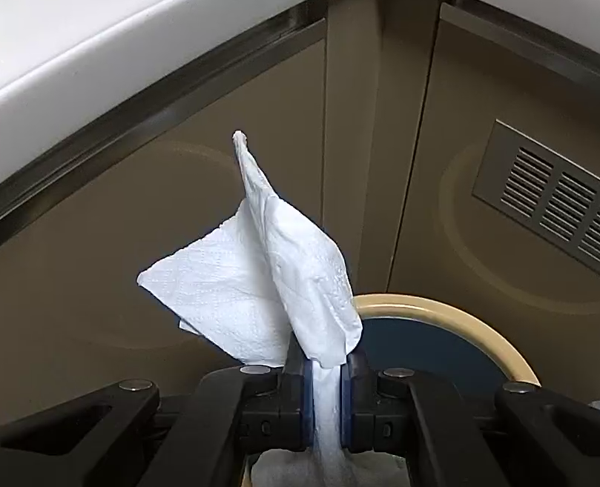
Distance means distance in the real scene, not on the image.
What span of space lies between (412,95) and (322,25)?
0.120 metres

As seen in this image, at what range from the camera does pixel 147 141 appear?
292 millimetres

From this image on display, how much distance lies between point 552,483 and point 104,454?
6.4cm

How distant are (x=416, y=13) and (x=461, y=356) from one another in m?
0.334

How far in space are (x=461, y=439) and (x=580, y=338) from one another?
0.455m

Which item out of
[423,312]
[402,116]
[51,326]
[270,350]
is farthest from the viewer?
[423,312]

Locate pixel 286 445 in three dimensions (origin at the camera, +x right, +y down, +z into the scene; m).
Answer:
(-0.003, 0.038, 0.101)

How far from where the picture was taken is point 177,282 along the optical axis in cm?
16.5

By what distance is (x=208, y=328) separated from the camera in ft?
0.522

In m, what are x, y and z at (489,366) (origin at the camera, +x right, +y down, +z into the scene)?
(0.183, 0.122, 0.511)

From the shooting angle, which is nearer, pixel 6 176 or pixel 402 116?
pixel 6 176

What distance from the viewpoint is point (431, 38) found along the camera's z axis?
38.8cm

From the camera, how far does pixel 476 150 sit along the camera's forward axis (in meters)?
0.425

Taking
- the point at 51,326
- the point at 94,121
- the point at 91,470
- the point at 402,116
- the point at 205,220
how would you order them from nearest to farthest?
the point at 91,470
the point at 94,121
the point at 51,326
the point at 205,220
the point at 402,116

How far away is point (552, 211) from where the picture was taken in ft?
1.328

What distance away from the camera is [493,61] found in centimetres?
36.2

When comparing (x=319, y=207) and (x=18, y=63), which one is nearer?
(x=18, y=63)

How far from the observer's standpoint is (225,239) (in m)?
0.163

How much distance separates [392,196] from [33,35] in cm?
38.1

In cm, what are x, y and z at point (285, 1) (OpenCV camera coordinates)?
(-0.9, -13.9, 29.7)

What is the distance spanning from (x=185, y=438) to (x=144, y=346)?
333 mm

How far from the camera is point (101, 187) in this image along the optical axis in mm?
283

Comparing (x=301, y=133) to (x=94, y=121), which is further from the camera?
(x=301, y=133)
